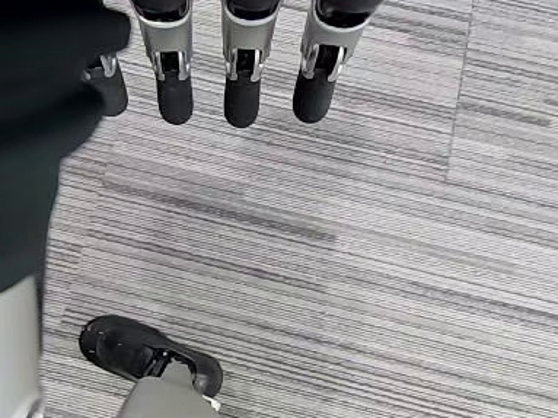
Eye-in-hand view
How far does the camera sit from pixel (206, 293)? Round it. Roughly 23 inches.
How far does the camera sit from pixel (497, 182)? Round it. Roughly 27 inches.
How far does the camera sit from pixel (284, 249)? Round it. Roughly 24 inches.
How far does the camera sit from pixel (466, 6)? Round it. Roughly 28 inches.
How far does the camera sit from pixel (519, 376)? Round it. Roughly 25 inches.
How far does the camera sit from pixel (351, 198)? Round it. Roughly 25 inches.
